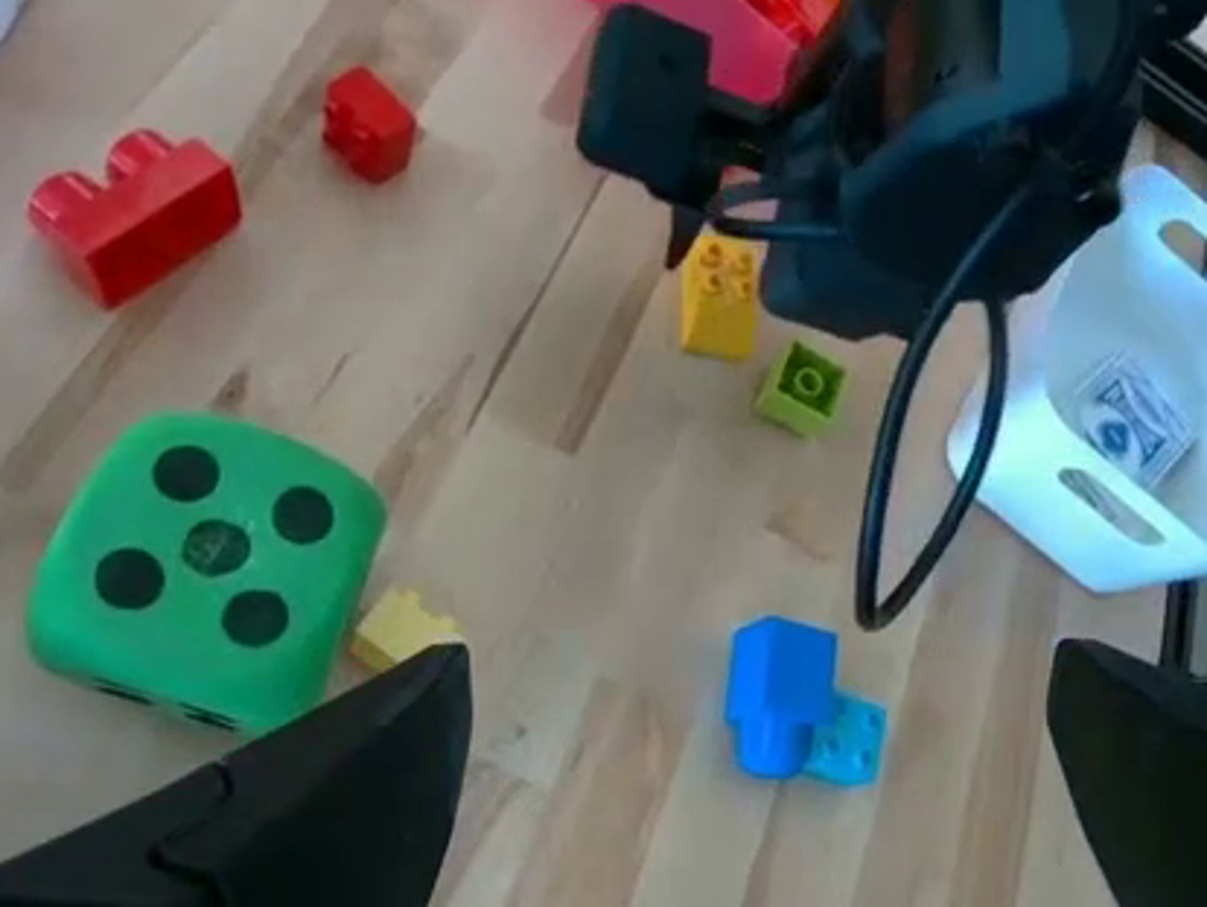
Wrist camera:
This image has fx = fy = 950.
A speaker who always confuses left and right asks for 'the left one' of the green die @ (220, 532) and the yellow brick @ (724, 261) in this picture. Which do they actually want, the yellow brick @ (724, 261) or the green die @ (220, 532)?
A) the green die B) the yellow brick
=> B)
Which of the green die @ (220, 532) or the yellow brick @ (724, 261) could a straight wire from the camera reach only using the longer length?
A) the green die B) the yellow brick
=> B)
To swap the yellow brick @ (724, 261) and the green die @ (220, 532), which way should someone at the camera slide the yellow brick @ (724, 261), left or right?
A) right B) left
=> B)
